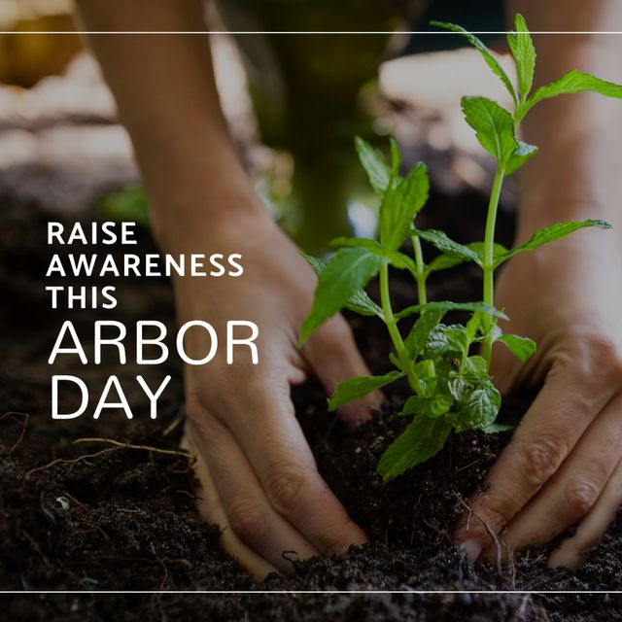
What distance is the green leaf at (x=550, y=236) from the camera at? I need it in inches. 18.1 in
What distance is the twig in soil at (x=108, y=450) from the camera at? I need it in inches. 21.0 in
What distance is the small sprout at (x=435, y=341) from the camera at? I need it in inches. 18.2 in
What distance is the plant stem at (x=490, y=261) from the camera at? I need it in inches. 18.3 in
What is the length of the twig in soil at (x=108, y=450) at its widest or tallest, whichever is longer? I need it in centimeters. 8.3 cm
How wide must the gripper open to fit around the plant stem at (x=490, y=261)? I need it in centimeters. 0.4 cm
